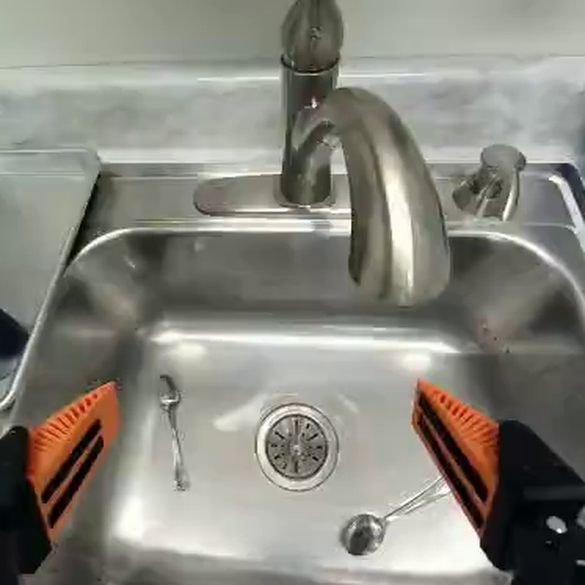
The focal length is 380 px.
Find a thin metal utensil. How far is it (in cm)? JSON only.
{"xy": [364, 532], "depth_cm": 46.7}
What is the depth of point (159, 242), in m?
0.45
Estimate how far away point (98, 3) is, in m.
0.36
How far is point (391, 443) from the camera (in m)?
0.51
